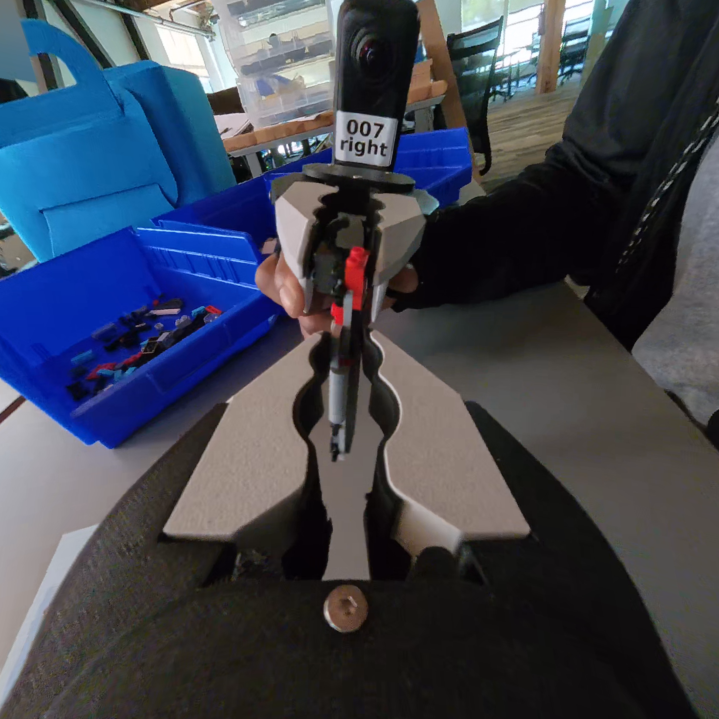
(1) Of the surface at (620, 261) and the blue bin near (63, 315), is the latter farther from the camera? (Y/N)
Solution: Y
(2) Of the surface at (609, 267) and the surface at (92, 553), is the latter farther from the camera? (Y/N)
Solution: N
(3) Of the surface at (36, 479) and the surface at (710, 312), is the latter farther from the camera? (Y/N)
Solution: N
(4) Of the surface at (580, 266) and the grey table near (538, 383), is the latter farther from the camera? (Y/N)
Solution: N
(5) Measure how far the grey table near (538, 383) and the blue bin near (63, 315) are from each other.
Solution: 548mm
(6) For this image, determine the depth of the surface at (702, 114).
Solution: 214mm
